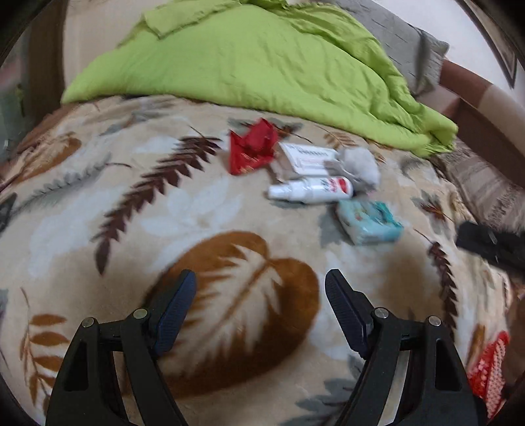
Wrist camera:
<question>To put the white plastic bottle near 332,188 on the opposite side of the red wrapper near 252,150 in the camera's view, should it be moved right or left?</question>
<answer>Left</answer>
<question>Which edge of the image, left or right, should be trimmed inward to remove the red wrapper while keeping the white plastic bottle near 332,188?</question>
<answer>Left</answer>
